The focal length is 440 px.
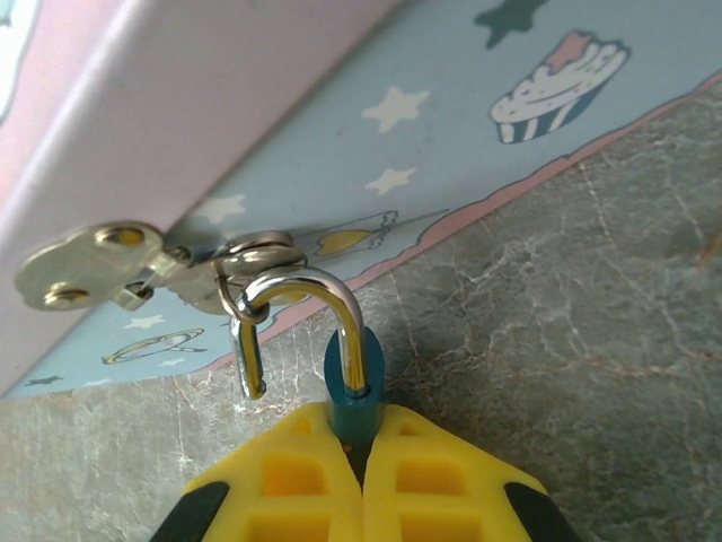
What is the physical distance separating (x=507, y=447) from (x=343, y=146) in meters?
0.065

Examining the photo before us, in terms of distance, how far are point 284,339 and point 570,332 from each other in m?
0.075

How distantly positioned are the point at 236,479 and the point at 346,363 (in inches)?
0.96

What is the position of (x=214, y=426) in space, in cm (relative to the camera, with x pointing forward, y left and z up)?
(14.2, 4.9, -5.2)

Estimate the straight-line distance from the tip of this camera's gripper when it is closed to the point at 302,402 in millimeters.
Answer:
30

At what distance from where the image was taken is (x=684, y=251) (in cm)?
6.9

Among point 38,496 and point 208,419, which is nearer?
point 208,419

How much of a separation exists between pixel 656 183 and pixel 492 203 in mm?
27

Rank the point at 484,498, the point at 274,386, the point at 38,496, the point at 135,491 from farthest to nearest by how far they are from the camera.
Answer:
the point at 38,496 > the point at 135,491 > the point at 274,386 > the point at 484,498

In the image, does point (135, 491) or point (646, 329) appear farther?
point (135, 491)

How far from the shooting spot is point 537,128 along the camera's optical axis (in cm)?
6.5

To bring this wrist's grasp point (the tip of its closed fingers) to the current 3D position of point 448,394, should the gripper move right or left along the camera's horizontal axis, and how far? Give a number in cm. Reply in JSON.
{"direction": "right", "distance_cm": 1.7}

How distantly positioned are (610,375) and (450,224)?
3.9 centimetres

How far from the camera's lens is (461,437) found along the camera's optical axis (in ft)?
0.295

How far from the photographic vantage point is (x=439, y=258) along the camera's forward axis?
0.313 ft

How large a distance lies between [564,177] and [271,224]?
54 millimetres

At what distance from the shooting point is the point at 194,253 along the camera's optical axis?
6.5 cm

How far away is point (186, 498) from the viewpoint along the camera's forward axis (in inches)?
2.37

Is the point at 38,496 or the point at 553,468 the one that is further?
the point at 38,496

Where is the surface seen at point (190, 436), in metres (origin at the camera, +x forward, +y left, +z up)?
(0.151, 0.060, -0.058)

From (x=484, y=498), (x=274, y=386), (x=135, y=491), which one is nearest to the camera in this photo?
(x=484, y=498)

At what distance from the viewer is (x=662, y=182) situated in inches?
2.80

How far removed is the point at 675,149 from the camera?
0.230 feet

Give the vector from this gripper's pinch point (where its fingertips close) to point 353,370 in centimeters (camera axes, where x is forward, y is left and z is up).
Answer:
(-1.7, 0.2, 1.7)

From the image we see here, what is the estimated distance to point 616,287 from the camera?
0.074m

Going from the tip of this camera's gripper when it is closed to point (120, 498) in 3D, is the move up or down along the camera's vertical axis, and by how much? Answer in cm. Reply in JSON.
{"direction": "down", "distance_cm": 6.0}

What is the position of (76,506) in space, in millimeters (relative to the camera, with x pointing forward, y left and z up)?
(206, 136, -113)
